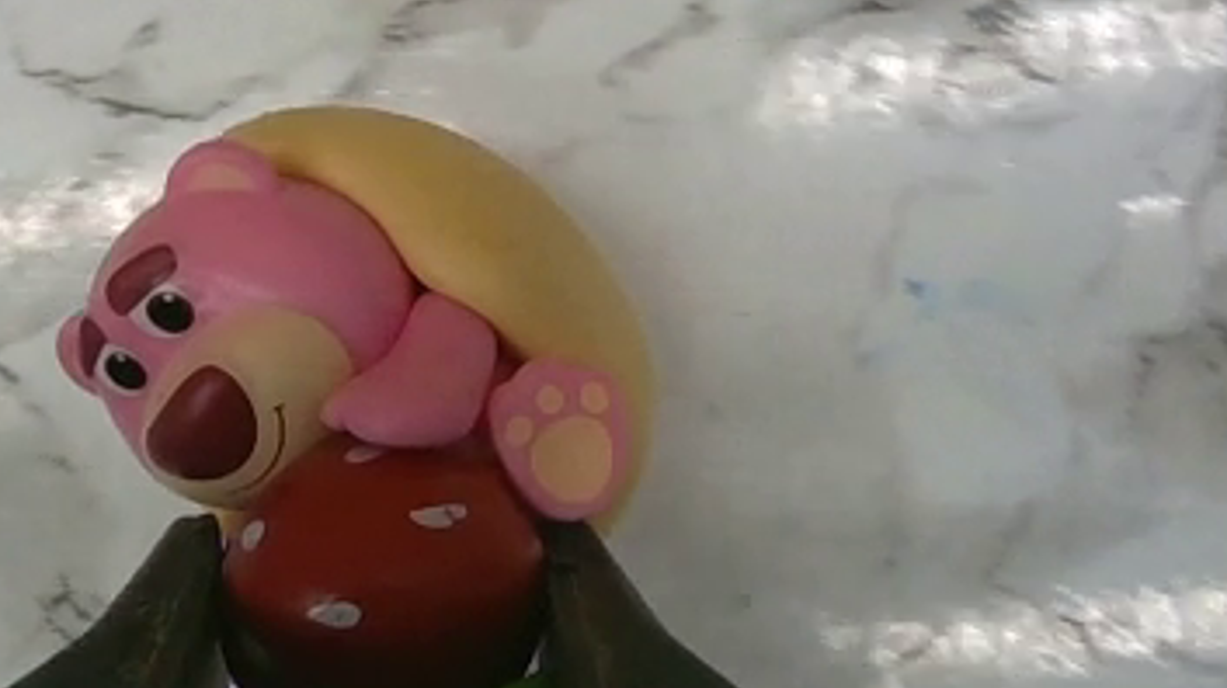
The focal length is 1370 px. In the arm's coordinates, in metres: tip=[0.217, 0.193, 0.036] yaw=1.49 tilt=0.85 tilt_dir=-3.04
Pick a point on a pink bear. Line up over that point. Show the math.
Pink bear: pixel (255, 321)
Going straight down, the gripper lands at: (398, 559)
Gap right in the image ≈ -0.008 m
Gap up in the image ≈ 0.025 m
Image right, in the arm's axes = (cos(yaw), sin(yaw)) = (cos(1.49), sin(1.49)) = (0.081, 0.997)
Image up, in the arm's axes = (-sin(yaw), cos(yaw)) = (-0.997, 0.081)
Move = gap right · image right + gap up · image up = -0.008 · (0.081, 0.997) + 0.025 · (-0.997, 0.081) = (-0.026, -0.006) m
Goal = tip + move = (0.217, 0.193) + (-0.026, -0.006) = (0.191, 0.187) m
Distance to move = √((-0.026)² + (-0.006)²) = 0.027 m
Already lined up (within 0.02 m)? 0.027 ≥ 0.02, so no
